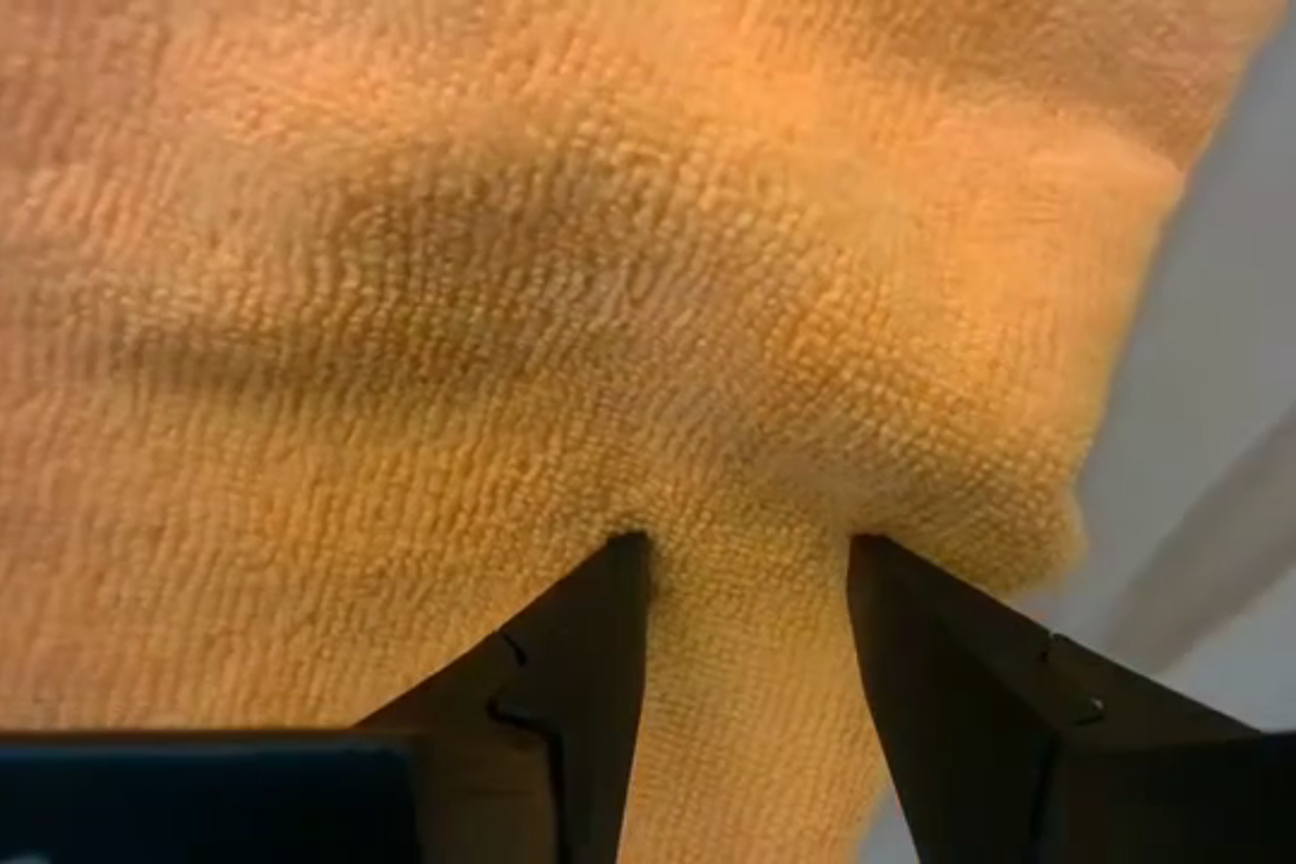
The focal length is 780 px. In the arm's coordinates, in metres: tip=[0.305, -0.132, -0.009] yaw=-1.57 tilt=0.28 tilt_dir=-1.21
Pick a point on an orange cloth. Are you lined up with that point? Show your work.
Orange cloth: pixel (745, 630)
Going straight down, the gripper lands at: (756, 567)
Error right in the image ≈ -0.001 m
Error up in the image ≈ -0.010 m
Image right, in the arm's axes = (cos(yaw), sin(yaw)) = (cos(-1.57), sin(-1.57)) = (0.001, -1.000)
Image up, in the arm's axes = (-sin(yaw), cos(yaw)) = (1.000, 0.001)
Move = error right · image right + error up · image up = -0.001 · (0.001, -1.000) + (-0.010) · (1.000, 0.001) = (-0.010, 0.001) m
Target = tip + move = (0.305, -0.132) + (-0.010, 0.001) = (0.295, -0.131) m
Length of the move = √((-0.010)² + 0.001²) = 0.010 m
Lined up (within 0.02 m)? 0.010 < 0.02, so yes
